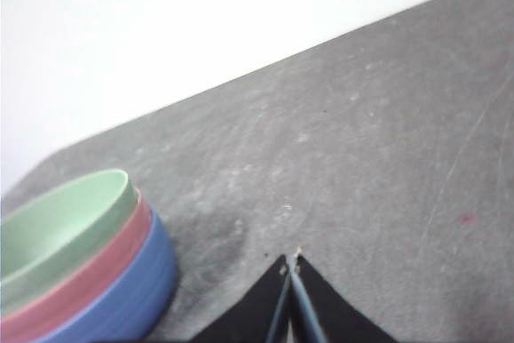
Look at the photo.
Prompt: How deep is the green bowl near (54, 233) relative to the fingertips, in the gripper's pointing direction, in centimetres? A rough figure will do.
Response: 21 cm

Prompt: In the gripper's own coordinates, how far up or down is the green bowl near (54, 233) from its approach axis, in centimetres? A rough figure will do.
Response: 10 cm down

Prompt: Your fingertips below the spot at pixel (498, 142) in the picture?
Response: yes

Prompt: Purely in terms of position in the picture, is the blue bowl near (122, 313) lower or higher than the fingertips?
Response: lower

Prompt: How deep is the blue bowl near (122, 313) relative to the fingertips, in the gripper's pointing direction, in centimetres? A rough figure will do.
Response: 11 cm

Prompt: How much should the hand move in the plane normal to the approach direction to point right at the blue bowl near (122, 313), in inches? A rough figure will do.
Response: 5 in to the left, 4 in down

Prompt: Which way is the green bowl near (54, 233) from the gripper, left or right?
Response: left

